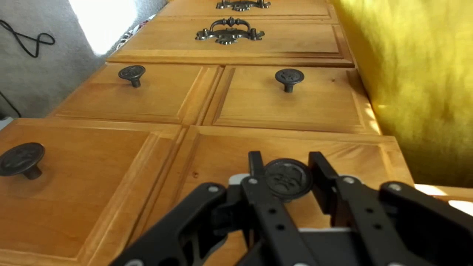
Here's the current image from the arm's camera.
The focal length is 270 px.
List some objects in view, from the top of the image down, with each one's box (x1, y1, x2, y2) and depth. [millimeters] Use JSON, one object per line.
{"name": "yellow curtain", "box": [332, 0, 473, 187], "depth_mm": 246}
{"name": "wooden dresser", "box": [0, 0, 413, 266], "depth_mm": 300}

